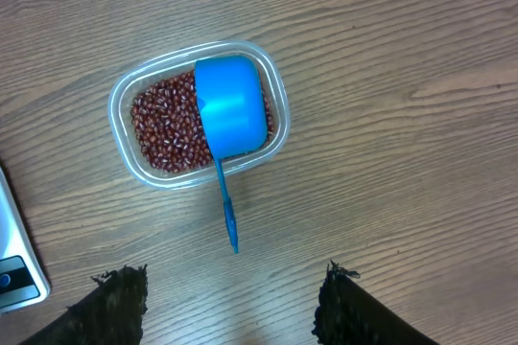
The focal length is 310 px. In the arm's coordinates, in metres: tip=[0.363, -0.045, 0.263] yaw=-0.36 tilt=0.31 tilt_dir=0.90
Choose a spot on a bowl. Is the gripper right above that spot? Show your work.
Bowl: pixel (173, 63)
Where the gripper would land: (216, 180)
Gap right in the image ≈ -0.039 m
Gap up in the image ≈ 0.107 m
Image right, in the arm's axes = (cos(yaw), sin(yaw)) = (cos(-0.36), sin(-0.36)) = (0.936, -0.352)
Image up, in the arm's axes = (-sin(yaw), cos(yaw)) = (0.352, 0.936)
Move = gap right × image right + gap up × image up = -0.039 × (0.936, -0.352) + 0.107 × (0.352, 0.936) = (0.001, 0.114) m
New position = tip + move = (0.363, -0.045) + (0.001, 0.114) = (0.364, 0.069) m
Length of the move = √(0.001² + 0.114²) = 0.114 m
Lined up (within 0.02 m)? 0.114 ≥ 0.02, so no
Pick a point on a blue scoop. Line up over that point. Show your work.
Blue scoop: pixel (227, 85)
Where the gripper would land: (216, 180)
Gap right in the image ≈ 0.006 m
Gap up in the image ≈ 0.079 m
Image right, in the arm's axes = (cos(yaw), sin(yaw)) = (cos(-0.36), sin(-0.36)) = (0.936, -0.352)
Image up, in the arm's axes = (-sin(yaw), cos(yaw)) = (0.352, 0.936)
Move = gap right × image right + gap up × image up = 0.006 × (0.936, -0.352) + 0.079 × (0.352, 0.936) = (0.033, 0.072) m
New position = tip + move = (0.363, -0.045) + (0.033, 0.072) = (0.396, 0.027) m
Length of the move = √(0.033² + 0.072²) = 0.079 m
Lined up already (within 0.02 m)? 0.079 ≥ 0.02, so no
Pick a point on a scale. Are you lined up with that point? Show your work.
Scale: pixel (2, 264)
Where the gripper would land: (216, 180)
Gap right in the image ≈ -0.233 m
Gap up in the image ≈ -0.100 m
Image right, in the arm's axes = (cos(yaw), sin(yaw)) = (cos(-0.36), sin(-0.36)) = (0.936, -0.352)
Image up, in the arm's axes = (-sin(yaw), cos(yaw)) = (0.352, 0.936)
Move = gap right × image right + gap up × image up = -0.233 × (0.936, -0.352) + (-0.100) × (0.352, 0.936) = (-0.253, -0.012) m
New position = tip + move = (0.363, -0.045) + (-0.253, -0.012) = (0.110, -0.057) m
Length of the move = √((-0.253)² + (-0.012)²) = 0.253 m
Lined up (within 0.02 m)? 0.253 ≥ 0.02, so no
